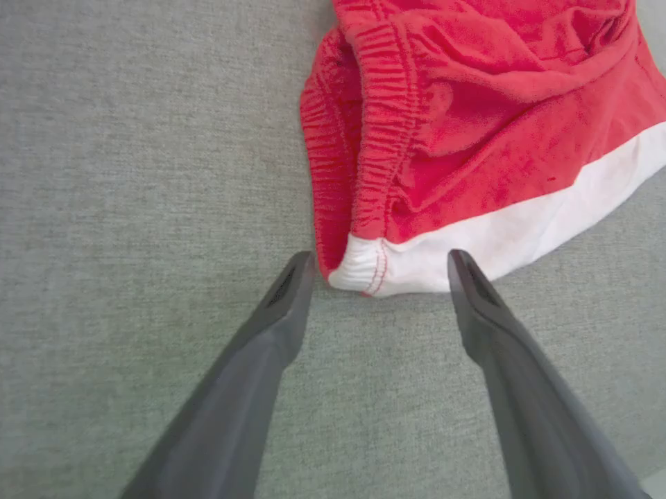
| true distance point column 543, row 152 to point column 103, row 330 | 18.1cm |
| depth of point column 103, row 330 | 10.9cm |
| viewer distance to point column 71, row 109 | 11.8cm |
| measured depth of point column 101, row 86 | 12.1cm |
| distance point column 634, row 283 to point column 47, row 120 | 27.4cm |
